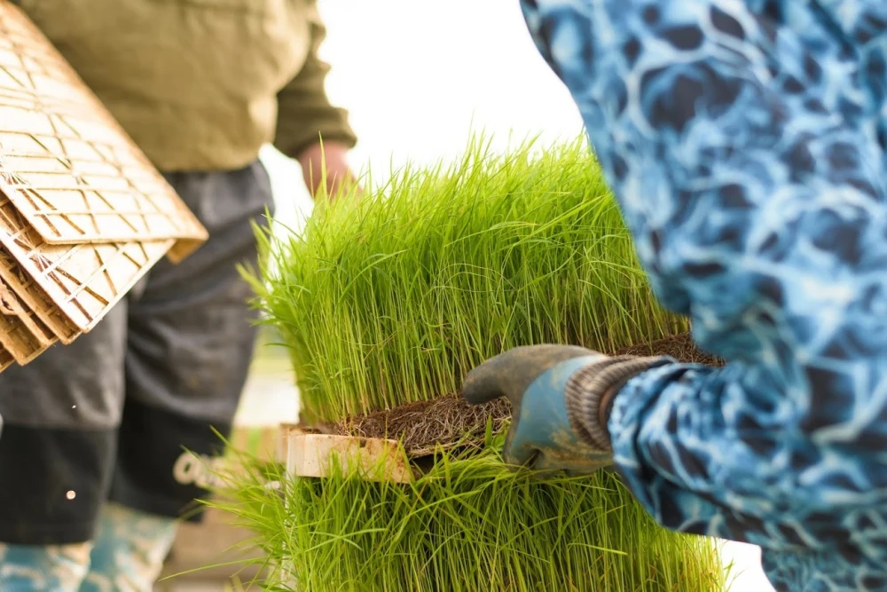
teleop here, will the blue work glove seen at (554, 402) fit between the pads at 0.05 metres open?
No
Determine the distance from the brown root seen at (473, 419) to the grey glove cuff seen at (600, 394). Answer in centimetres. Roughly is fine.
23 centimetres
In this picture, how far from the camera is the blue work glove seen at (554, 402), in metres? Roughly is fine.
1.03 metres
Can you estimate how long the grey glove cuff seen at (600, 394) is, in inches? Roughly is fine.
3 inches
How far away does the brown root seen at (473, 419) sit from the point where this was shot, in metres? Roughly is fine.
1.21 metres
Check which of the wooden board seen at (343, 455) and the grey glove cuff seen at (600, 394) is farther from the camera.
The wooden board
